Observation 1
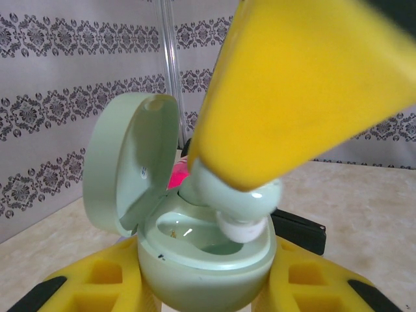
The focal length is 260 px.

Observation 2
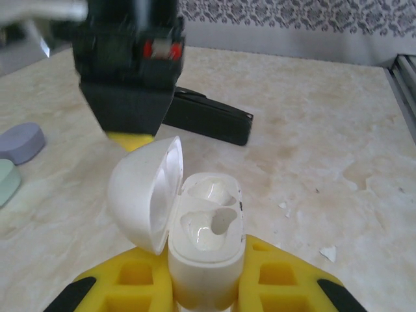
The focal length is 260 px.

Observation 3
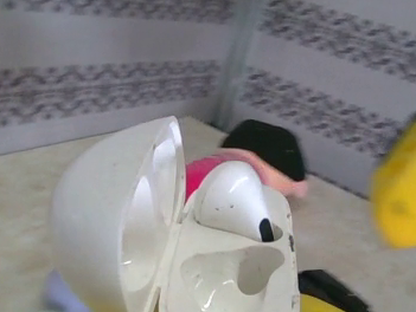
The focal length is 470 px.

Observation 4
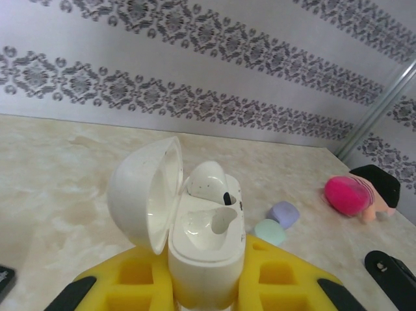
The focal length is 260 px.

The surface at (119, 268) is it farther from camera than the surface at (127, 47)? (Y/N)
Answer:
N
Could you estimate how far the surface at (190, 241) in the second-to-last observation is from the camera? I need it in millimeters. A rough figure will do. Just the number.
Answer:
77
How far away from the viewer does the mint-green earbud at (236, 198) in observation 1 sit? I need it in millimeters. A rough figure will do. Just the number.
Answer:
52
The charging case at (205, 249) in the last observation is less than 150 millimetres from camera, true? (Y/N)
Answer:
Y
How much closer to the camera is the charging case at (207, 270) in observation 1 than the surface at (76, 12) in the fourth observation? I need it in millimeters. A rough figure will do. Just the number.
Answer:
286
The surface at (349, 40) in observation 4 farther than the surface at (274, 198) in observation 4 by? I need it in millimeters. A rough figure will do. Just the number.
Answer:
90
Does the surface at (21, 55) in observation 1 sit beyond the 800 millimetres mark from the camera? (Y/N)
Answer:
N
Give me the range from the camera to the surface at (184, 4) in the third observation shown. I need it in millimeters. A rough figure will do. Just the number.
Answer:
710
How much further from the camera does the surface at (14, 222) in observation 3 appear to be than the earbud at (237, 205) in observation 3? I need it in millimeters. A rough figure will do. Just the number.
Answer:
362
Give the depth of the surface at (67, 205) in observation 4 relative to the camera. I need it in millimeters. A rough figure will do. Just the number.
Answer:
304
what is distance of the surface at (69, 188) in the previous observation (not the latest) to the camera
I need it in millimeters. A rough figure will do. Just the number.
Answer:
67
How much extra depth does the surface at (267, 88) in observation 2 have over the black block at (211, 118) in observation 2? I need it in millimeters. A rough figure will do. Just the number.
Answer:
118
